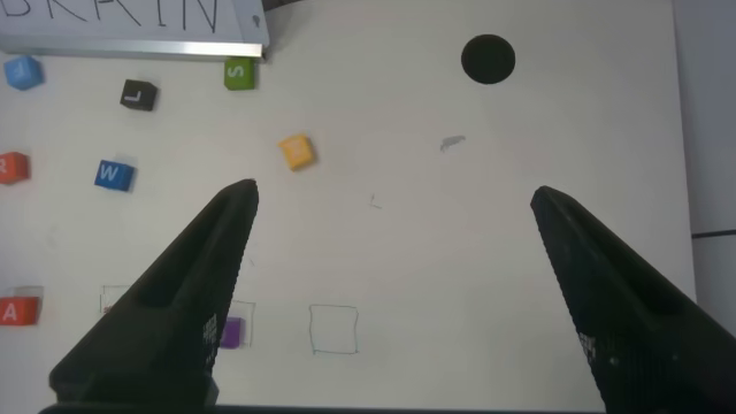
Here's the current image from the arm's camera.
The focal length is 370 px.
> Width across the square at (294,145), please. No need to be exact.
The physical width of the square at (294,145) comes out to 3 centimeters.
